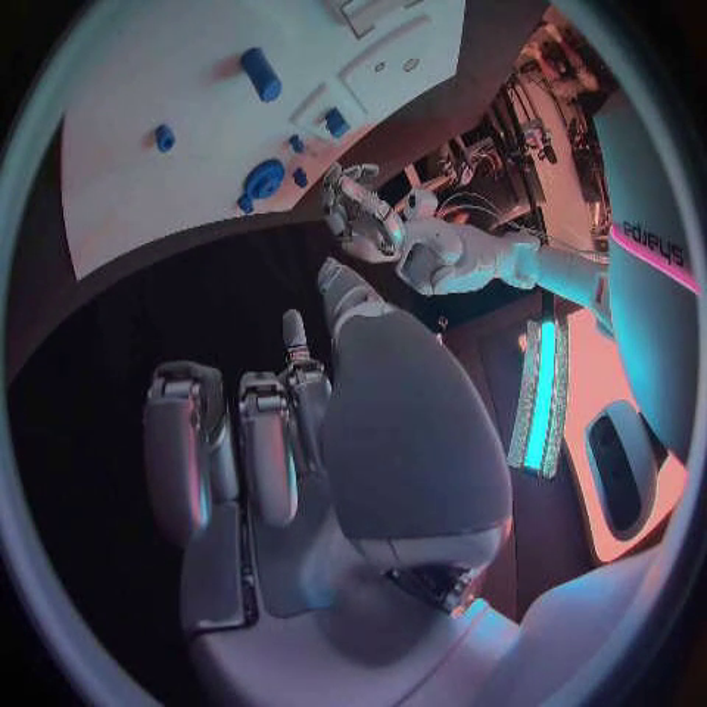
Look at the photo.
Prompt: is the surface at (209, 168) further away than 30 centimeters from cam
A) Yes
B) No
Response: B

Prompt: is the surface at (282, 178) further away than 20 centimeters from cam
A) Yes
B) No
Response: A

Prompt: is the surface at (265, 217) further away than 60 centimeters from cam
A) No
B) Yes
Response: A

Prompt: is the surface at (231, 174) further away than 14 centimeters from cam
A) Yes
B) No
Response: A

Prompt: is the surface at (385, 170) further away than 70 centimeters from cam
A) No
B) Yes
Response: A

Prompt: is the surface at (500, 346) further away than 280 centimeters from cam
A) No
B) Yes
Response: A

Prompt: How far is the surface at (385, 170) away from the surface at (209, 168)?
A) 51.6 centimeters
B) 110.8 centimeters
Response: A

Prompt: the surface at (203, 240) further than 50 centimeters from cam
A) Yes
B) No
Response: B

